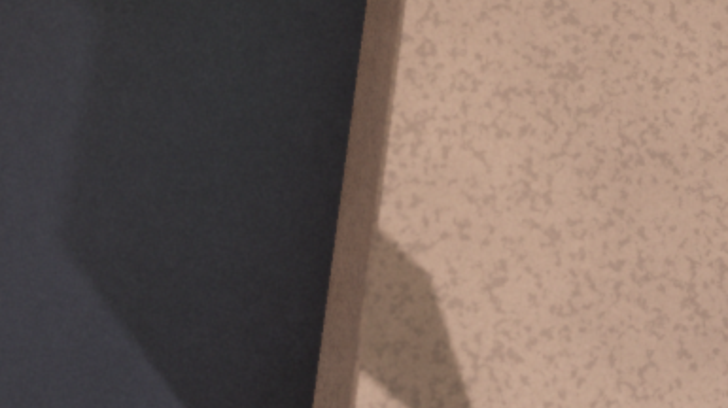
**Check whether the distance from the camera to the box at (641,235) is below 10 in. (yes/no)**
yes

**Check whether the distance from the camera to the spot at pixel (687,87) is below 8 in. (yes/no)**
yes

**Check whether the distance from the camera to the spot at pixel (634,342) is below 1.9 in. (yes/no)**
no

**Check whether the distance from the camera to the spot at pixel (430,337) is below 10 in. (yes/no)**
yes

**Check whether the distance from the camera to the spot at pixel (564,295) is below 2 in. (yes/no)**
no

